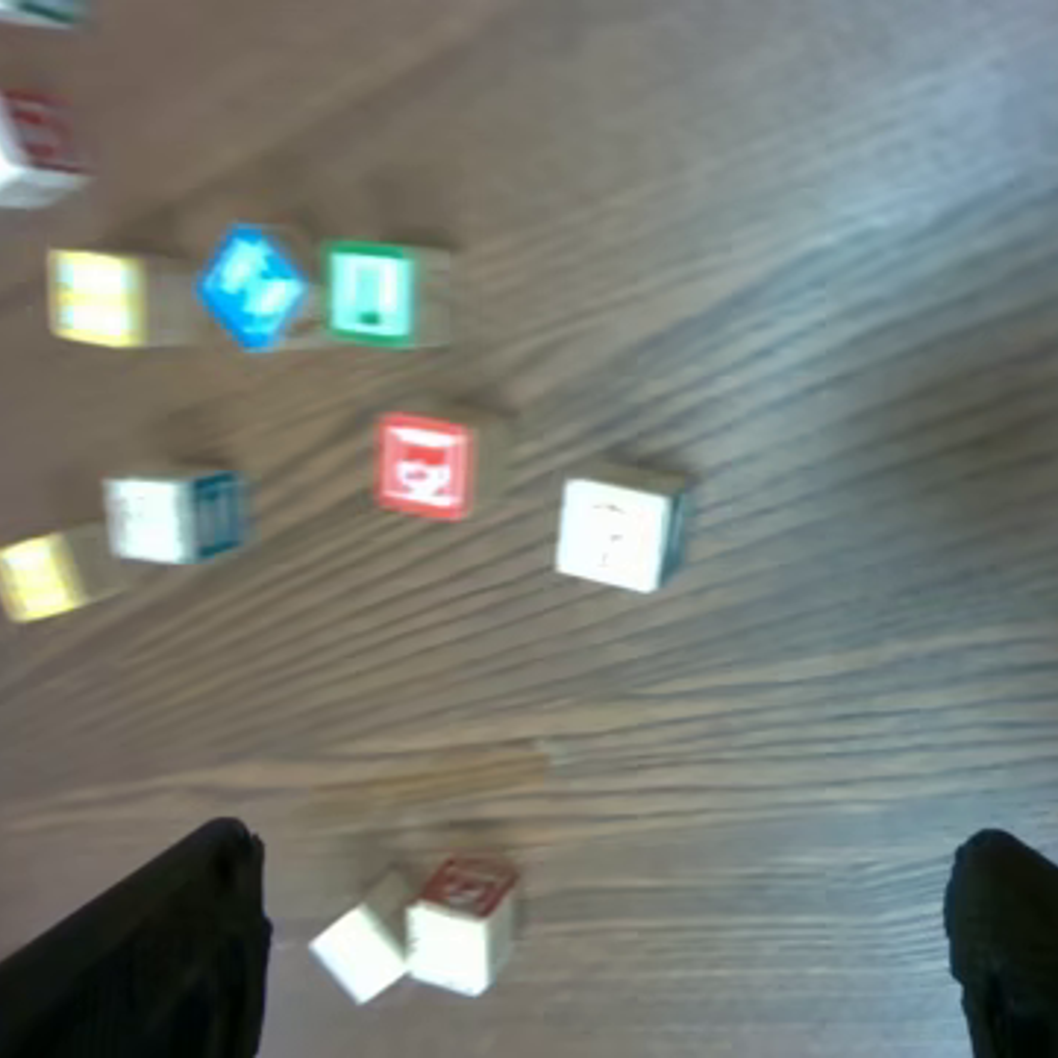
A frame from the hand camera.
If the robot collected items in top-down order as shown in the photo, which of the red-faced cube at 465,912 or the white-and-blue cube at 177,509 would be collected earlier?
=> The white-and-blue cube
Suppose the white-and-blue cube at 177,509 was accidentally set down in the red-faced cube at 465,912's spot. To return it, should it go left or right in this view?
=> Left
